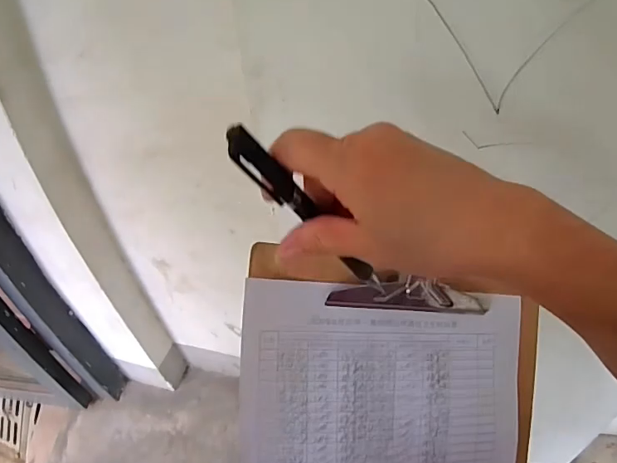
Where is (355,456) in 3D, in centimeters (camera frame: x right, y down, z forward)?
(3.0, 15.5, 32.7)

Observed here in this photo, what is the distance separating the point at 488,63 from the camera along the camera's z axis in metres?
0.464

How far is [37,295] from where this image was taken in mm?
1312

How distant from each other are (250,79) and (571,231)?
0.430 metres

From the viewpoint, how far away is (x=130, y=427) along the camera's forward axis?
1.649 meters

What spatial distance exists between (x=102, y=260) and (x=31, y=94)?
0.496 m

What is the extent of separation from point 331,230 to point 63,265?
115.8cm

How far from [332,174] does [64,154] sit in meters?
1.006

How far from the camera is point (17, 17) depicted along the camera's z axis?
826mm

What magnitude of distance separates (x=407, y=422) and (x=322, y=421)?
62 mm

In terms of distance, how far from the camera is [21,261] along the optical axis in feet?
4.056

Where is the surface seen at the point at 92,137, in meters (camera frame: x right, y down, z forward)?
(-0.472, -0.211, 1.030)

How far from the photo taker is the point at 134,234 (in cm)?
123.7

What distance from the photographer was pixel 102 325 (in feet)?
4.873

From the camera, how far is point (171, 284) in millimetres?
1360

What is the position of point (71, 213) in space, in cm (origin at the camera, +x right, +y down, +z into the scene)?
(-56.6, -5.6, 112.5)

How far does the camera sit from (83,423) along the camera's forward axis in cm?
166.3
